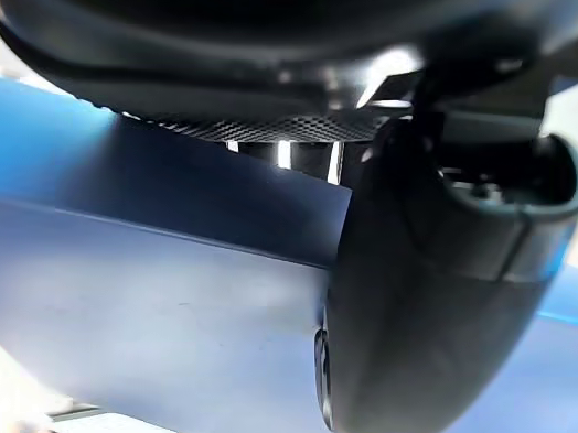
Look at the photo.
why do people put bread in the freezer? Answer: Freezing slows mould and staling, so the bread keeps for longer.
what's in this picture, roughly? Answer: A close-up of black plastic gripper-like parts against a smooth blue surface, with bright blown-out areas around the edges.
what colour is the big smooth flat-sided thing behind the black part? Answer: Blue
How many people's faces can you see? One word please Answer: Zero
I'm trying to tell which is farther from the camera, the spot at pixel [56, 154] or the spot at pixel [205, 383]. Answer: spot at pixel [205, 383]
